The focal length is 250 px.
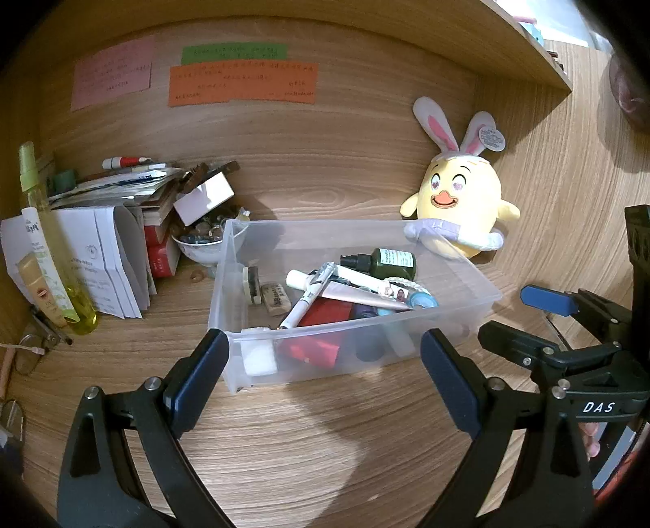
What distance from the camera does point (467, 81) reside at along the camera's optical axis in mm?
326

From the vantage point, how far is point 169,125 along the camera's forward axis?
0.838ft

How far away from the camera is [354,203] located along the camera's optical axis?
1.383ft

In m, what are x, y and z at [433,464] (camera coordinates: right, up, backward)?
(0.085, -0.157, -0.133)

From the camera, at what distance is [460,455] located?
0.447 ft

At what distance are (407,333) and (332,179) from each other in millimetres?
279

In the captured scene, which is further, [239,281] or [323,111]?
[323,111]

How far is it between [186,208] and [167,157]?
0.103 m

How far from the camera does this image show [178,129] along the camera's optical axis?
264mm

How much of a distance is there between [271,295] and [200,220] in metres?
0.134

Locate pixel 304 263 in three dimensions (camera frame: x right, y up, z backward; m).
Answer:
(-0.026, -0.001, -0.314)

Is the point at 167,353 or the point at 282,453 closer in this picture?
the point at 282,453

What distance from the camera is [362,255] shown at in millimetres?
308

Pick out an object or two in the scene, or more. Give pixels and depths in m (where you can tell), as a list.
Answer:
- clear bin [358,358]
- red box [325,315]: 0.233 m
- eraser [276,299]: 0.258 m
- yellow spray bottle [53,240]
- white pen [309,299]: 0.227 m

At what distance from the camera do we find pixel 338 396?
189 mm

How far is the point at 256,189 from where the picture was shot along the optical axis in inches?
13.97

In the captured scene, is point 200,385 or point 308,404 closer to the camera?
point 200,385

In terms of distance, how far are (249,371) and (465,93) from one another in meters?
0.550
